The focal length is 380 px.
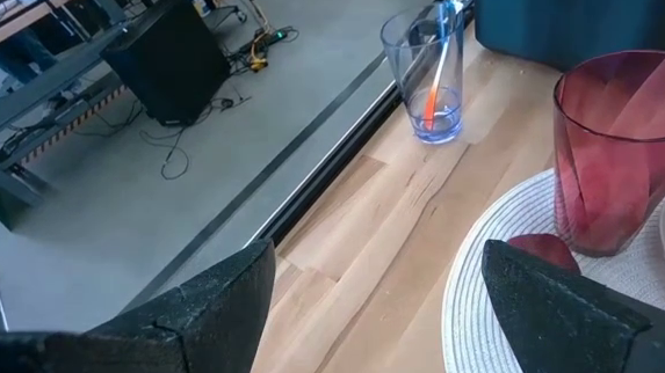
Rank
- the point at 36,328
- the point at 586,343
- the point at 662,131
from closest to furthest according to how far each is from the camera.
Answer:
the point at 586,343 < the point at 662,131 < the point at 36,328

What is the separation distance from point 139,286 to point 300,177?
0.857 m

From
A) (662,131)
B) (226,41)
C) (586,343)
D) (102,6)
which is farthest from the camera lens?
(226,41)

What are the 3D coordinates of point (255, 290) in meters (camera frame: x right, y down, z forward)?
(-0.018, 0.025, 0.090)

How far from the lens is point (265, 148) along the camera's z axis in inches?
78.84

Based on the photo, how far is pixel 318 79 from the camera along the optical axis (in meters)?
2.263

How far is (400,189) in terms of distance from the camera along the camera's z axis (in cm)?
45.0

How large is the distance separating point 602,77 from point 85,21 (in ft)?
9.335

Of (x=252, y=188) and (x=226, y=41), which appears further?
(x=226, y=41)

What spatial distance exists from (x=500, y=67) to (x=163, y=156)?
7.058 feet

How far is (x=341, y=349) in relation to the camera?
35.1 centimetres

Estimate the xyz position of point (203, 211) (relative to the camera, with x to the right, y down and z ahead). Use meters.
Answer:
(-0.625, 0.122, 1.847)

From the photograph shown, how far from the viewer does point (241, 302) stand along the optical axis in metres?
0.082

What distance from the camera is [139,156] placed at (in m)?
2.367

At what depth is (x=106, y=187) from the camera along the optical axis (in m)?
2.272

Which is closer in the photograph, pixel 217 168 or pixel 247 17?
pixel 217 168

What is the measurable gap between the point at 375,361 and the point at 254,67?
8.297ft

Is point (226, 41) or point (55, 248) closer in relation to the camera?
point (55, 248)

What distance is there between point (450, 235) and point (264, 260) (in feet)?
1.067

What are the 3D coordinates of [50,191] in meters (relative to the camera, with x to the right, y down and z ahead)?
(-1.820, 0.034, 2.468)

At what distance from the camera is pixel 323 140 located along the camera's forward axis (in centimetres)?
189.3

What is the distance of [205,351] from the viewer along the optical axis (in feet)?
0.219

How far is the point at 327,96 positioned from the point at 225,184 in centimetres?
74.2
